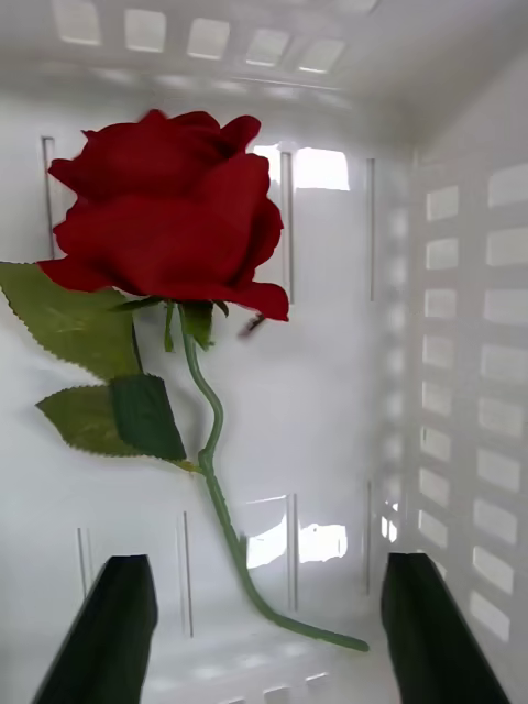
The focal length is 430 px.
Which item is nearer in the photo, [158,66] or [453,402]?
[158,66]

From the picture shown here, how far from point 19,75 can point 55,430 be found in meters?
0.15

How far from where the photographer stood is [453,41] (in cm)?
17.5

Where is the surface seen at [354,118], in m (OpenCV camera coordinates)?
(0.049, -0.120, 0.220)

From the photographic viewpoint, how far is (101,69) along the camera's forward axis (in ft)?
0.59

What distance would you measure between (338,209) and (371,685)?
0.863 ft

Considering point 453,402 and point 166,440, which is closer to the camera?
point 166,440

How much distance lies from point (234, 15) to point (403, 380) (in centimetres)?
18.9

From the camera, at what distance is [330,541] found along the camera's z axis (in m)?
0.25

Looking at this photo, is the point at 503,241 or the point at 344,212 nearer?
the point at 503,241

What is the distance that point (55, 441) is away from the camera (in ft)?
0.65

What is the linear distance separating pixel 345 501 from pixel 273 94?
0.22m

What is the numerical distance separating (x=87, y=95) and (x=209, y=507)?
20.1cm

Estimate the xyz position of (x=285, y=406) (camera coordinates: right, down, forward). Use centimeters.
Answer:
(1.4, 2.8, 23.0)

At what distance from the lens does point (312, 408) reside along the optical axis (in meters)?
0.23

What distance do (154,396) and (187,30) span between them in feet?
0.47

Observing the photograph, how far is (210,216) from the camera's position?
0.458ft

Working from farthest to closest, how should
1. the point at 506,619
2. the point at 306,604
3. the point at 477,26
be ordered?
1. the point at 306,604
2. the point at 506,619
3. the point at 477,26

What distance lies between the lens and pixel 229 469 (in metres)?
0.23

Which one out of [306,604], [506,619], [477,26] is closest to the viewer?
[477,26]

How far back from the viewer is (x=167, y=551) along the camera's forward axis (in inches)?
8.67

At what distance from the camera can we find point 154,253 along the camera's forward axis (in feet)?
0.46

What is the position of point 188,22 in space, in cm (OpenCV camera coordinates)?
(-2.6, -12.3, 15.9)
